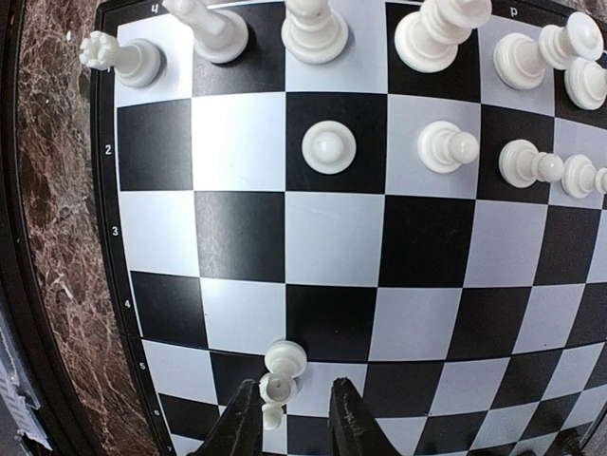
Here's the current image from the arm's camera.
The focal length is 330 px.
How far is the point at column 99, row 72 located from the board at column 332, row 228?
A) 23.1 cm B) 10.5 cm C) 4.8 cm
B
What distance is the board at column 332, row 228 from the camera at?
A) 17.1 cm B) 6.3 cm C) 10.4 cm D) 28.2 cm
C
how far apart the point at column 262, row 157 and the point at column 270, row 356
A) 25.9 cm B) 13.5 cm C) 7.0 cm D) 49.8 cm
C
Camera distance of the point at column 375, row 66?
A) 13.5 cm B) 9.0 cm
B
